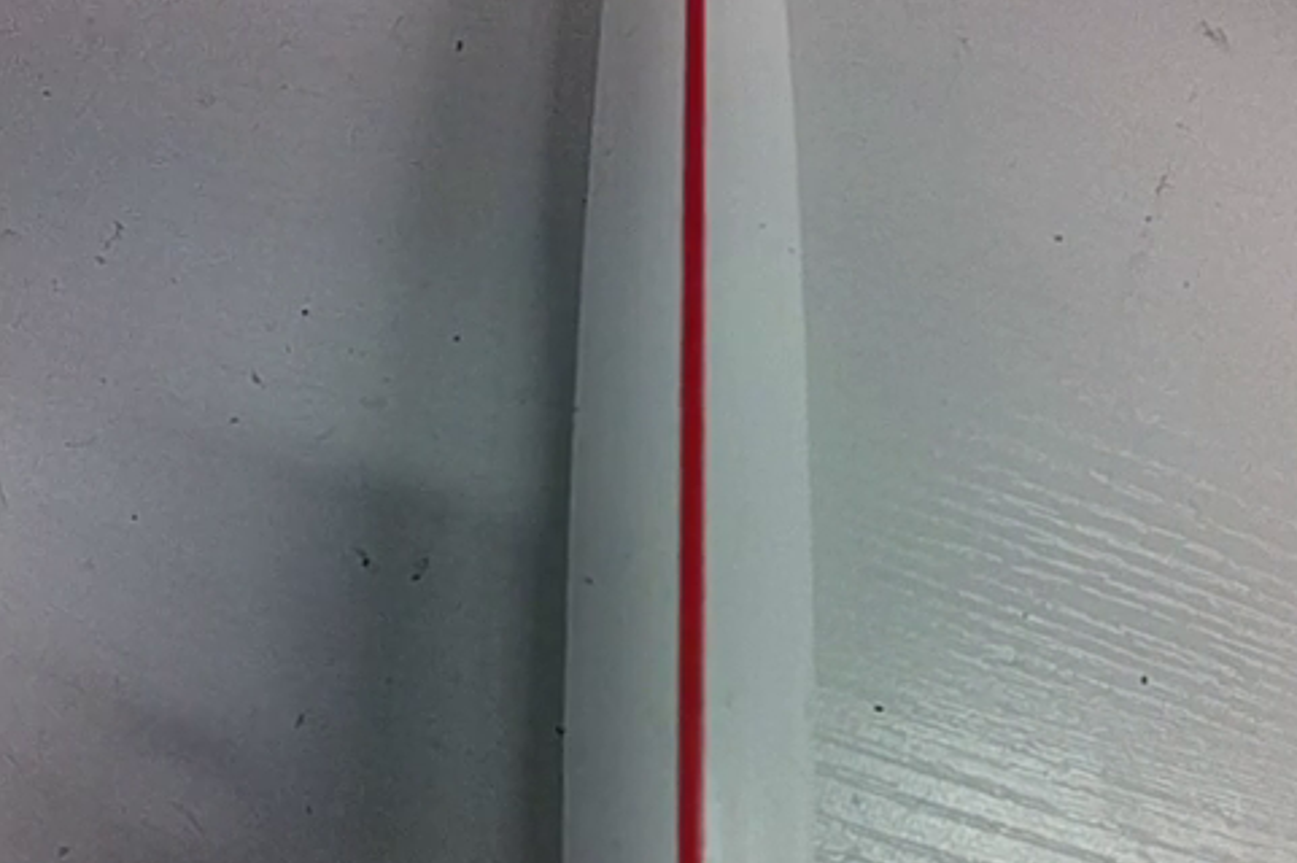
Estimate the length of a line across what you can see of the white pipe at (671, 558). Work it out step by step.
Real size ~ 2.6 cm
Endpoints: (570, 558), (810, 558)
Size in pixels = 810 - 570 = 240 px
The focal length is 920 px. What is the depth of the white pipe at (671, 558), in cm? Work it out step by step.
Depth = focal length * real size / size in pixels = 920 * 2.6 / 240 = 10.0 cm
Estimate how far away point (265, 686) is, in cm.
10.4
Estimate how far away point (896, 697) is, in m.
0.106
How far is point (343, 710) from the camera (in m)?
0.104
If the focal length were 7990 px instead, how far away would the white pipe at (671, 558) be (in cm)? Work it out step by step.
Depth = focal length * real size / size in pixels = 7990 * 2.6 / 240 = 86.6 cm
